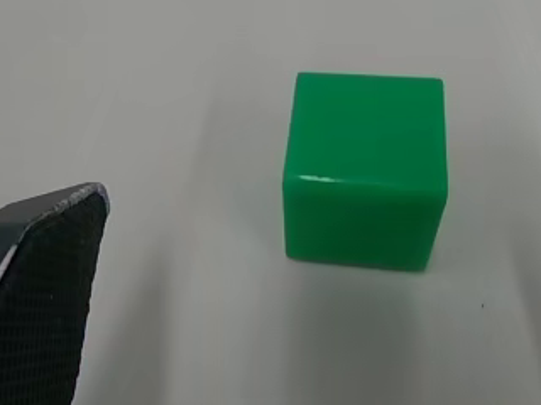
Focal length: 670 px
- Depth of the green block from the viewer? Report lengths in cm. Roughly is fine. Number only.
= 11
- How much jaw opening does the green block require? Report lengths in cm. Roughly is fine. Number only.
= 3
